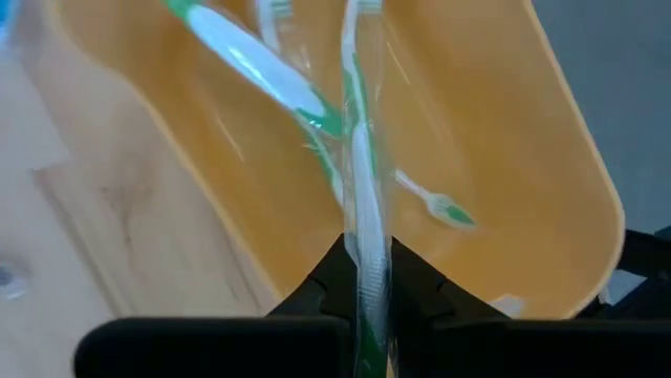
The point at [468, 158] — depth? Depth: 196 millimeters.
Order the point at [517, 57] and the point at [436, 356] by distance to the camera: which is closest? The nearer one is the point at [436, 356].
In this image, which is closer: the point at [454, 231] or the point at [534, 217]? The closer one is the point at [534, 217].
Distance of the point at [562, 129] from the lens? 139 millimeters.
How far does the point at [412, 203] lie from the point of view of this shot? Approximately 203 millimeters.
Please determine how far apart the point at [436, 356] and the point at [468, 158] are. The distance is about 159 millimeters.
Using depth, how far is the point at [517, 57] from the point at [412, 203]? Around 94 millimeters.
